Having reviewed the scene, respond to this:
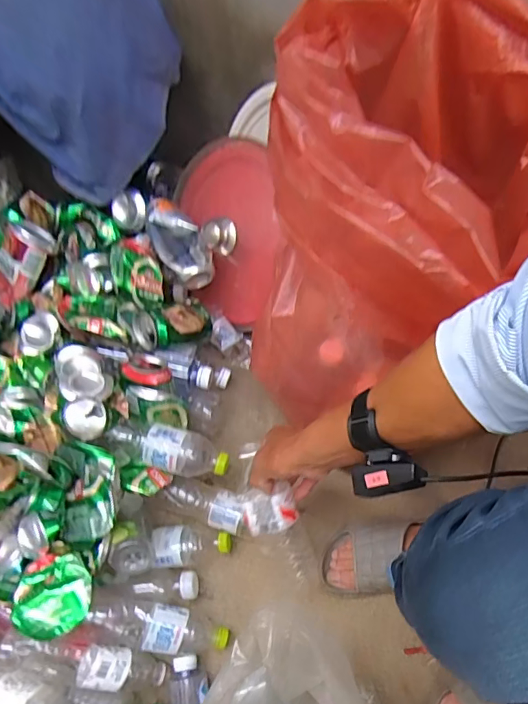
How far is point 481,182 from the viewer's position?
2.104ft

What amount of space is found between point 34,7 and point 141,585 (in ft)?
2.449

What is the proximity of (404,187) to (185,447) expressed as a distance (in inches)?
17.40

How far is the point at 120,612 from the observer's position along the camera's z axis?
620mm

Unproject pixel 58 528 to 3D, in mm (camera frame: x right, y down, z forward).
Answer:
(-263, 241, 632)

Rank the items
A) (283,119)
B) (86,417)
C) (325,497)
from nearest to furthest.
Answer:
(283,119)
(86,417)
(325,497)

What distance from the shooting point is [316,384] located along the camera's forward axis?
0.619 meters

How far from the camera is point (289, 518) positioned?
0.587 m

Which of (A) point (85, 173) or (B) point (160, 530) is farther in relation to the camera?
(A) point (85, 173)

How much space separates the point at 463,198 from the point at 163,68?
51.5cm

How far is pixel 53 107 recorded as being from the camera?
81.2 centimetres

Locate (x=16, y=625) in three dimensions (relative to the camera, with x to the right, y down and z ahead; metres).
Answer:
(-0.303, 0.346, 0.577)

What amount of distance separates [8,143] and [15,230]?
12.39 inches

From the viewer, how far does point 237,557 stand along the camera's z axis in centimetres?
71.2

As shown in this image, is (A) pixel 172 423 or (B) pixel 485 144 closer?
(B) pixel 485 144

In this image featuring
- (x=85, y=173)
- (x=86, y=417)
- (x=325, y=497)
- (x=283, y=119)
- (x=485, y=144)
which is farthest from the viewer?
(x=85, y=173)

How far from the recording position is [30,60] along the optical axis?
2.587ft

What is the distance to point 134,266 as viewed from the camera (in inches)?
32.57

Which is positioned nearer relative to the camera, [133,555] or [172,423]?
[133,555]

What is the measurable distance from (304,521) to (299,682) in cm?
30.8

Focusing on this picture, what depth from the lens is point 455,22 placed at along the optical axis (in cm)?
52.5

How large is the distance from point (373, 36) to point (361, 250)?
20.8cm

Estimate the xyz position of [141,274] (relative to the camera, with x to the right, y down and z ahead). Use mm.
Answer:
(-173, -93, 822)
